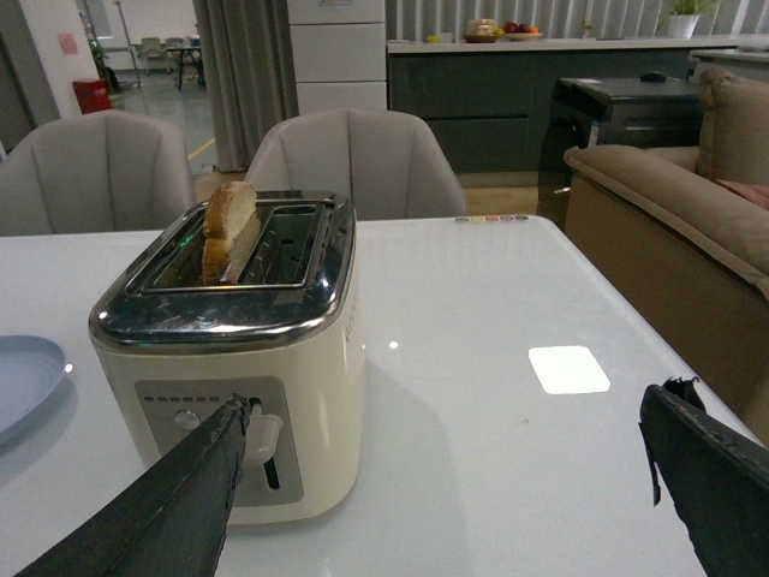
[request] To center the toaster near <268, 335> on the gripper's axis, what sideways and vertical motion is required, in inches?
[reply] left by 2.8, down by 3.1
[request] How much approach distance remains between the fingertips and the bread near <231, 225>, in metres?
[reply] 0.248
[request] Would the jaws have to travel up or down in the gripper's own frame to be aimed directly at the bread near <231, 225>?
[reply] down
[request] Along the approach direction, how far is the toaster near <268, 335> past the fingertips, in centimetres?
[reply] 13.6
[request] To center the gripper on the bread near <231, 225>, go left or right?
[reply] left
